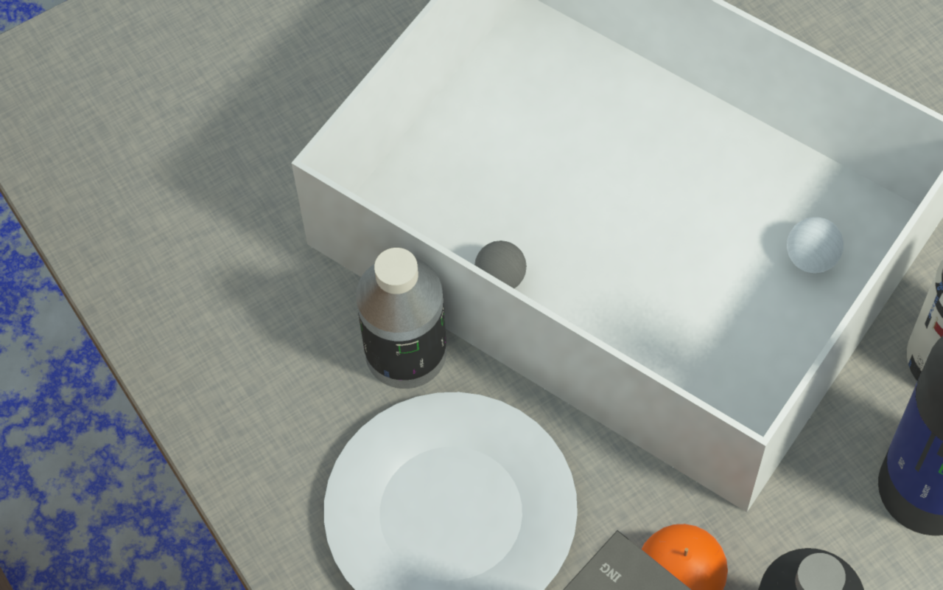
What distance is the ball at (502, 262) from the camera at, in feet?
4.7 feet
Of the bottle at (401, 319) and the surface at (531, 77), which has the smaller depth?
the bottle at (401, 319)
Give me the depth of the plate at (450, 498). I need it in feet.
4.6 feet
